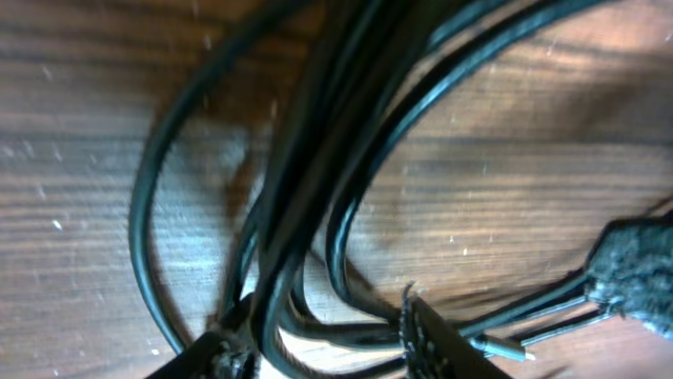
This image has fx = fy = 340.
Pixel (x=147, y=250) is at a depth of 3in.
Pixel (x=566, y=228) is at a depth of 5in.
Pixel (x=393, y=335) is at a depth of 5in.
